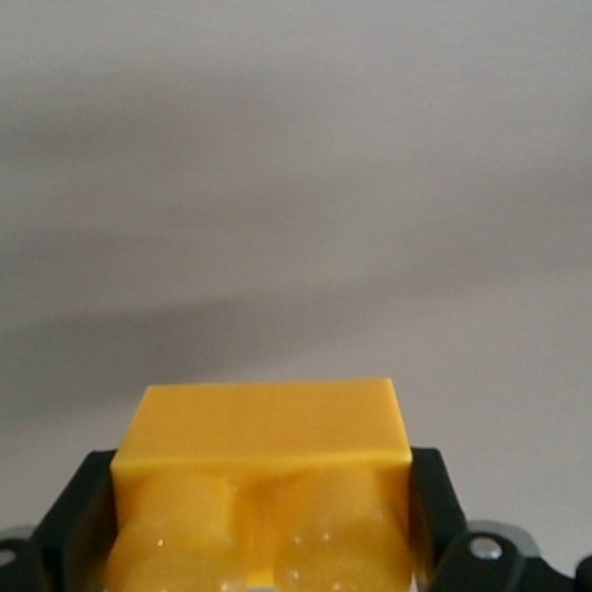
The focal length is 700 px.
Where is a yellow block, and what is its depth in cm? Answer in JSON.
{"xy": [258, 485], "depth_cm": 14.1}
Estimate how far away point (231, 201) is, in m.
0.288
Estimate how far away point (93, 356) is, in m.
0.301
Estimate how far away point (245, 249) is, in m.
0.295
